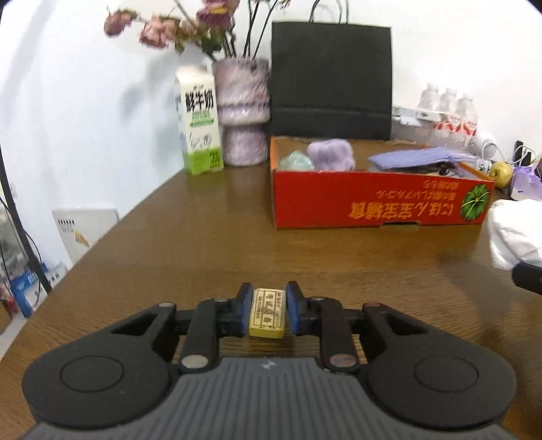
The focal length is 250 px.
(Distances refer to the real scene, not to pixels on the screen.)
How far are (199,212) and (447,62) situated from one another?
724mm

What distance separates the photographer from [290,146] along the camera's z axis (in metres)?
0.464

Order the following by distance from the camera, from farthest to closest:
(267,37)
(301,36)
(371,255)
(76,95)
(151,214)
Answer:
(76,95) > (267,37) > (301,36) > (151,214) > (371,255)

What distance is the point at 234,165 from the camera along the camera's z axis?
1.799ft

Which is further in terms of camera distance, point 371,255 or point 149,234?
point 149,234

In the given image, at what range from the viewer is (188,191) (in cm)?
42.4

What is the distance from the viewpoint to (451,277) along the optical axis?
201mm

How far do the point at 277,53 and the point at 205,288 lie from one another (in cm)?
46.6

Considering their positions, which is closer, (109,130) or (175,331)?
(175,331)

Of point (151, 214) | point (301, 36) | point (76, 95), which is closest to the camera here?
point (151, 214)

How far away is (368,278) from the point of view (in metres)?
0.213

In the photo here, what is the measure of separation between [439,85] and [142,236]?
0.756 m

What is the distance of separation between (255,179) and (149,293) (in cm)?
30.3

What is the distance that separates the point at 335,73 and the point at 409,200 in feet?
1.059

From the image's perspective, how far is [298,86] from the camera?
1.497ft

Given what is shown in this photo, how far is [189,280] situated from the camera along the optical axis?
0.220m

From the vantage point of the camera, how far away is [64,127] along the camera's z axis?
63.5cm

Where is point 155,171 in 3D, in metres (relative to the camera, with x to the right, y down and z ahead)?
(-0.343, -0.165, 0.694)

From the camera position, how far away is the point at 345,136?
491 millimetres

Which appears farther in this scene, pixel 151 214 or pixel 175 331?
pixel 151 214

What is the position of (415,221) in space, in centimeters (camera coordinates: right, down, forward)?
(18.7, -0.5, 28.7)

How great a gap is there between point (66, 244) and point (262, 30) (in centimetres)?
115.6

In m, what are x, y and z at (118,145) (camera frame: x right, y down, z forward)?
(-0.475, -0.253, 0.660)
